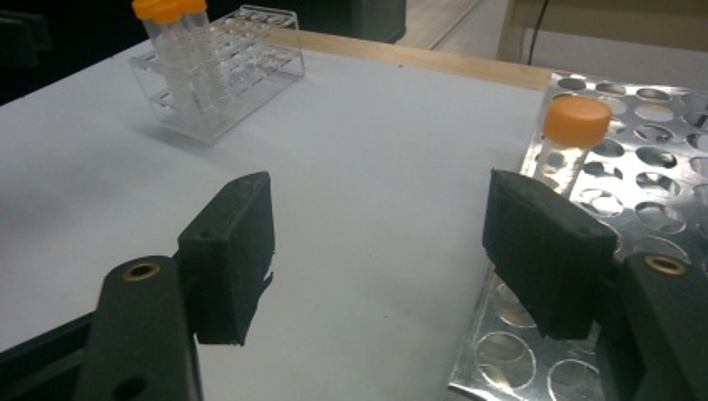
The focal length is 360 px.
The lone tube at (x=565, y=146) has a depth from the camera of 0.13 metres.
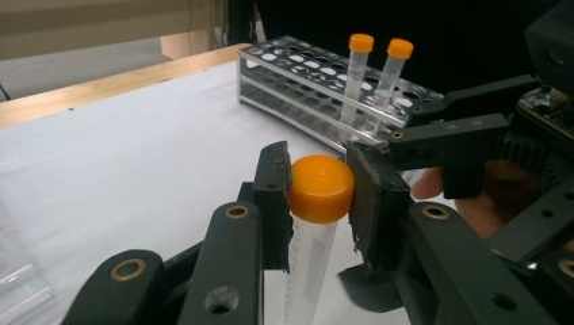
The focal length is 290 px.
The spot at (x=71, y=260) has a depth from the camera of 0.21 metres.
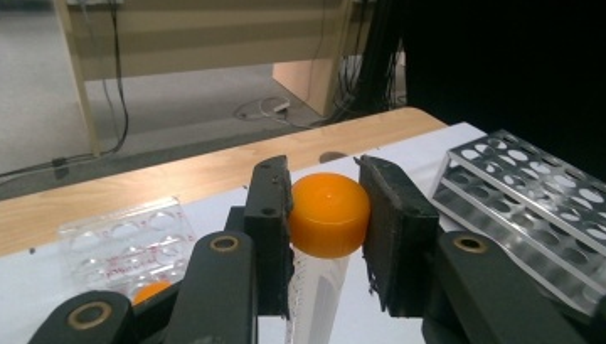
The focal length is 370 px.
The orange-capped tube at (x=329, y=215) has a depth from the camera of 0.09 metres.
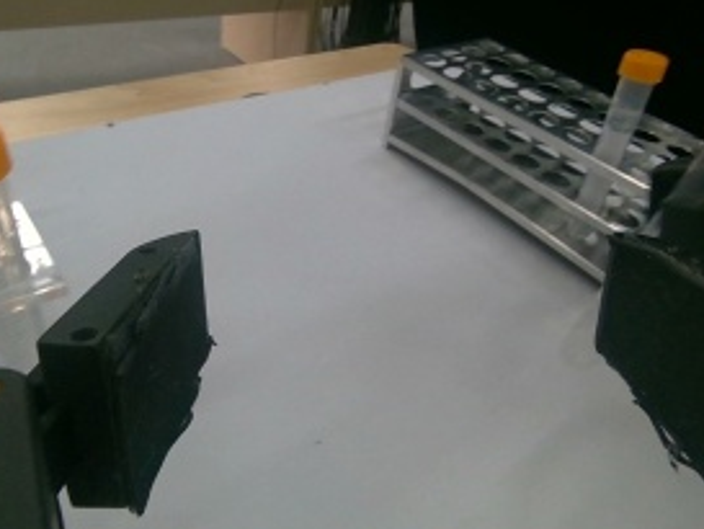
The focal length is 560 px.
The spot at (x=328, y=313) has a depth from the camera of 0.29 metres.
